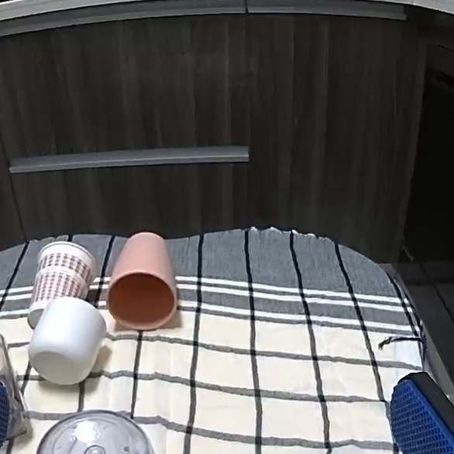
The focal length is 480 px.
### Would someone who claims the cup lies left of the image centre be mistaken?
no

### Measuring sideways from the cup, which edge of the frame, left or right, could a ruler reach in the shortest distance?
left

